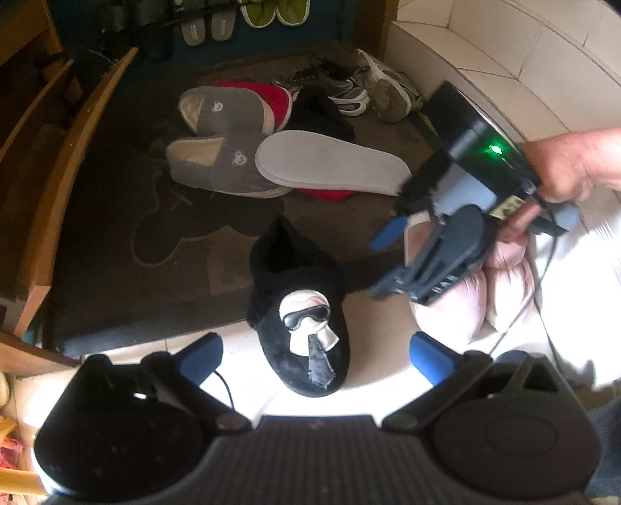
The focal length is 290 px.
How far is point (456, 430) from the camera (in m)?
0.053
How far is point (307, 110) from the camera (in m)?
0.477
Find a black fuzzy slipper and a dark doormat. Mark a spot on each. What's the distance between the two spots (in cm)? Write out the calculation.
Black fuzzy slipper: at (296, 316), depth: about 31.5 cm
Dark doormat: at (151, 260), depth: about 42.8 cm
Difference in the image plane: about 25.9 cm
Depth difference = 42.8 - 31.5 = 11.3 cm
Total distance = sqrt(difference in the image plane^2 + depth difference^2) = sqrt(25.9^2 + 11.3^2) = 28.3 cm
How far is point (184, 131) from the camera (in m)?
0.567
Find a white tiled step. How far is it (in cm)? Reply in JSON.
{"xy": [432, 55], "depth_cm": 46.5}
